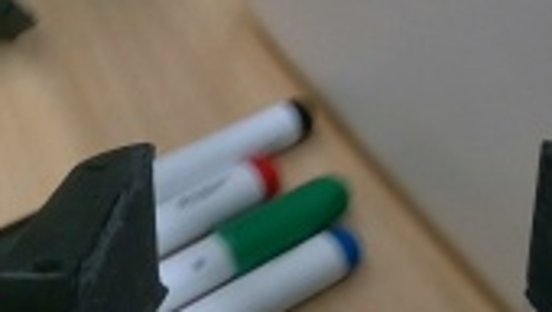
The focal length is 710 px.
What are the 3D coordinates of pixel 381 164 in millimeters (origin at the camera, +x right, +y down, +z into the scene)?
(36, 3, 237)

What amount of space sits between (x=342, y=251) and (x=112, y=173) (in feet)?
0.450

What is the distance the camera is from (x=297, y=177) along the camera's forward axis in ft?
0.808

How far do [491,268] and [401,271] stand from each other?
0.101 feet

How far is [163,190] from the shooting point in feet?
0.732

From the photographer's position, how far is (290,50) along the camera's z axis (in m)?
0.255

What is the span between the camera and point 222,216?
0.222 meters

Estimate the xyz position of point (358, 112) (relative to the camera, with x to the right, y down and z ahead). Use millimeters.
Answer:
(28, -15, 234)

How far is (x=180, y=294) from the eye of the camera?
204mm

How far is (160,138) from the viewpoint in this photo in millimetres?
252

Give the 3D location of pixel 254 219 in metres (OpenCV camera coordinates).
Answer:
(-0.006, 0.019, 0.219)

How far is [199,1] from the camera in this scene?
0.294 m

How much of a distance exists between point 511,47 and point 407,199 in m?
0.097

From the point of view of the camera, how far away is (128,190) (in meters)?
0.086

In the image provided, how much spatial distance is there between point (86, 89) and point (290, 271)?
10.8cm

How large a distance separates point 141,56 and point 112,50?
12 mm

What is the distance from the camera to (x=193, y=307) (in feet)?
0.667
